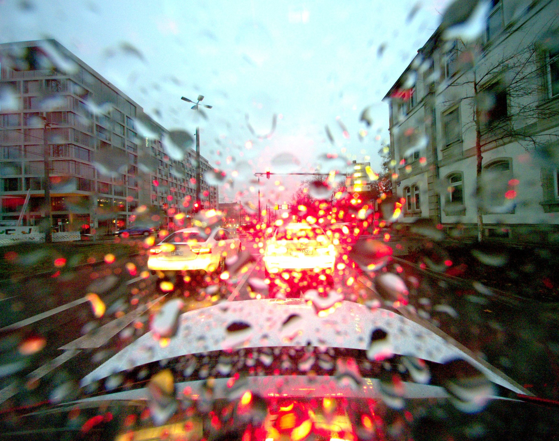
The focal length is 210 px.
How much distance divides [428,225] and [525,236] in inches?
220

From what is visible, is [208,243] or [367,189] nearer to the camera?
[208,243]

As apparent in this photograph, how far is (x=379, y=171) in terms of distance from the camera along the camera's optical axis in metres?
15.6

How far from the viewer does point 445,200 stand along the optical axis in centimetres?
1269

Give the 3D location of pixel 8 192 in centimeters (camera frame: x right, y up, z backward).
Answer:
(-5279, 509, -4009)

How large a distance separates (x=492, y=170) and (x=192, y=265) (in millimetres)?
13526

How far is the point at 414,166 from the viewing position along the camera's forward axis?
1523cm

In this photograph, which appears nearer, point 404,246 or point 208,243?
point 208,243

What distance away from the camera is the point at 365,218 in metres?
77.3

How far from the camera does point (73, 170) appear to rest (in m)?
40.4

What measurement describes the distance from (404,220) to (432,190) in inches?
159

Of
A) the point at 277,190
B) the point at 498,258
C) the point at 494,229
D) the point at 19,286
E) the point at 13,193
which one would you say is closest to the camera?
the point at 498,258

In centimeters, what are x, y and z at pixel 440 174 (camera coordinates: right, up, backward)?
(976, 274, -1304)

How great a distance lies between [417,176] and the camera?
591 inches

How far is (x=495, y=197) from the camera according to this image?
995cm

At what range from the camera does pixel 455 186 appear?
40.6ft

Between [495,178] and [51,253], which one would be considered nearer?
[495,178]

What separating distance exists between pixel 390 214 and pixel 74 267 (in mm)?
17351

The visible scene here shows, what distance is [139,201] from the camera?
57.9 m

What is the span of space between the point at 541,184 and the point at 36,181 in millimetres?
66040

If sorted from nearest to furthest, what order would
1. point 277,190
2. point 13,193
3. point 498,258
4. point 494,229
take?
point 498,258
point 494,229
point 13,193
point 277,190

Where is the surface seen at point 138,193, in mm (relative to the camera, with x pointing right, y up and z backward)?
(-39696, 7106, -57138)

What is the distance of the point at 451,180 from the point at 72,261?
19.2 m
